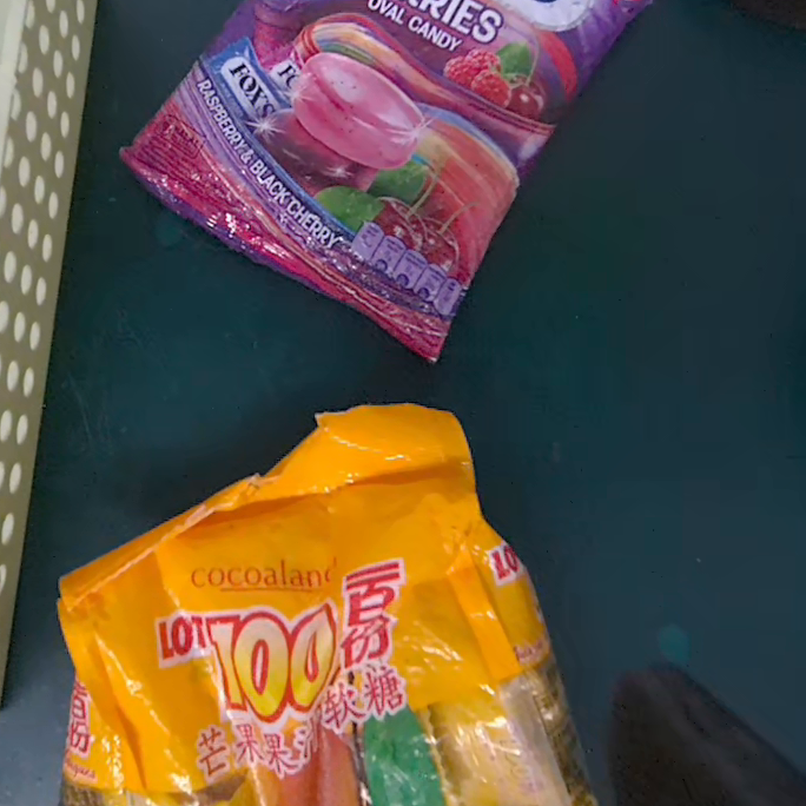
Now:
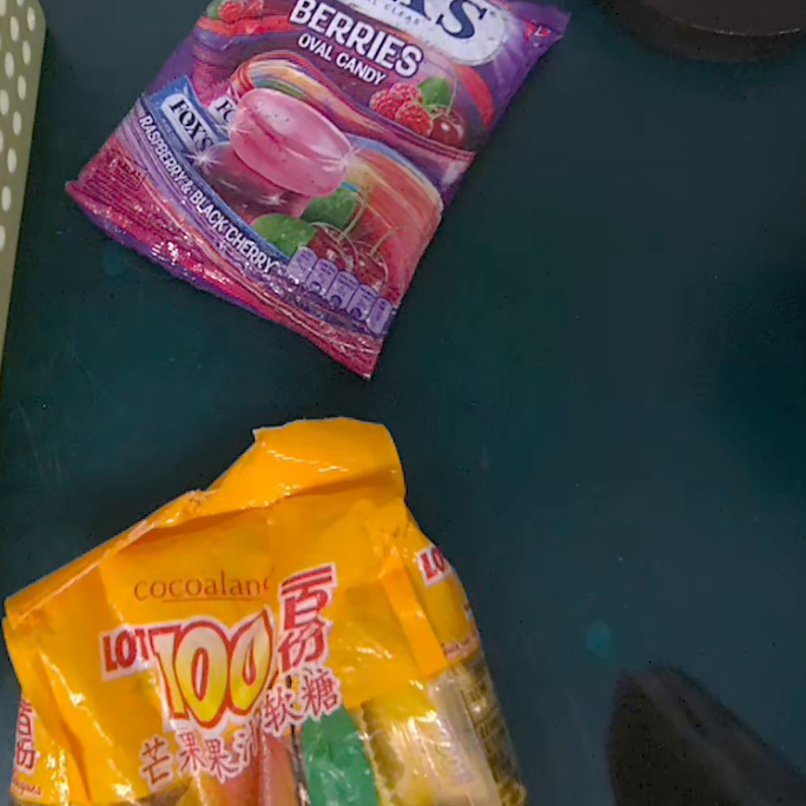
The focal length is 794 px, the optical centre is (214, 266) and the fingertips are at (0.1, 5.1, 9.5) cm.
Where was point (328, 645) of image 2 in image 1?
[392, 642]
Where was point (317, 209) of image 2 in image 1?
[385, 183]
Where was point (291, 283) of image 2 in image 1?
[356, 260]
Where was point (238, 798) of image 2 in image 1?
[297, 794]
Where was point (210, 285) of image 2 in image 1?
[269, 259]
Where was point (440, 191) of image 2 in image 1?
[516, 166]
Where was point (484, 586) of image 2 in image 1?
[555, 586]
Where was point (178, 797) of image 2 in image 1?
[234, 788]
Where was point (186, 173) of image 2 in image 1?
[246, 142]
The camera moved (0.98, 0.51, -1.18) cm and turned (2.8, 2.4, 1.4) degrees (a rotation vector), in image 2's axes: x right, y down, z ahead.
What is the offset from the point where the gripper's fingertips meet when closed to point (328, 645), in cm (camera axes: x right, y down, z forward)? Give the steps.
In image 1: (392, 642)
Lens distortion: small
With the camera's turn undone = (392, 642) rotated by (-2.8, -2.4, -1.4) degrees = (371, 683)
Shift in x = 371 - 328 = 43 px
Pixels from centre = 371 - 214 = 157 px
Depth = (focal length × move right - pixels from centre × move ahead) / shift = (794 × 0.98 - 157 × (-1.18)) / 43 = (778.12 - (-185.26)) / 43 = 963.38 / 43 = 22.4 cm
Right of the camera ≈ 3.2 cm
Down from the camera ≈ 10.0 cm
From the fingertips = (right, down, depth) - fingertips = (3.2, 10.0, 22.4) - (0.1, 5.1, 9.5) = (3.1, 4.9, 12.9) cm
Between the fingers? no
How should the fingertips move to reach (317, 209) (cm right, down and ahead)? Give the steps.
In image 1: (385, 183)
Lens distortion: small
With the camera's turn undone = (385, 183) rotated by (-2.8, -2.4, -1.4) degrees = (348, 219)
Shift in x = 348 - 317 = 31 px
Pixels from centre = 348 - 214 = 134 px
Depth = (focal length × move right - pixels from centre × move ahead) / shift = (794 × 0.98 - 134 × (-1.18)) / 31 = (778.12 - (-158.12)) / 31 = 936.24 / 31 = 30.2 cm
Right of the camera ≈ 3.9 cm
Down from the camera ≈ -2.0 cm
From the fingertips = (right, down, depth) - fingertips = (3.9, -2.0, 30.2) - (0.1, 5.1, 9.5) = (3.8, -7.1, 20.7) cm
Between the fingers? no
